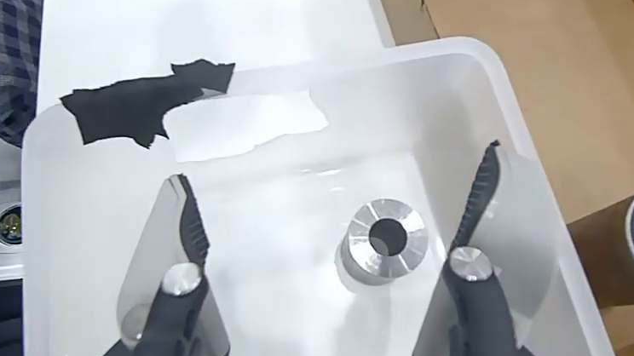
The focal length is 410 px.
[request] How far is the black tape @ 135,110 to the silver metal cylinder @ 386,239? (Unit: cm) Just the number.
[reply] 12.2
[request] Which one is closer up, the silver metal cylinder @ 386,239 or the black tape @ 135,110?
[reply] black tape
